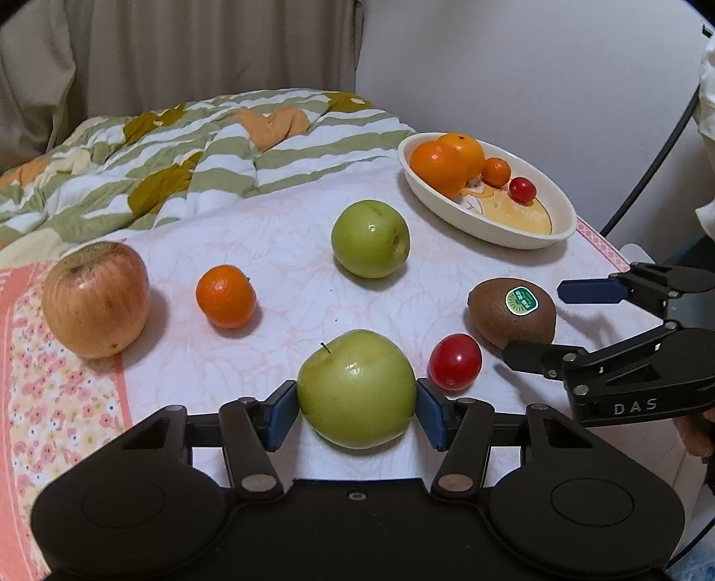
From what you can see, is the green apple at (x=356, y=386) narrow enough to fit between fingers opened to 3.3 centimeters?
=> No
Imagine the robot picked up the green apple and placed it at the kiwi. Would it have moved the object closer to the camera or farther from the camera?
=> Farther
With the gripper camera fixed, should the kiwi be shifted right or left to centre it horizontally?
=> Left
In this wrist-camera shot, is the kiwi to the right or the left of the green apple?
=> Right
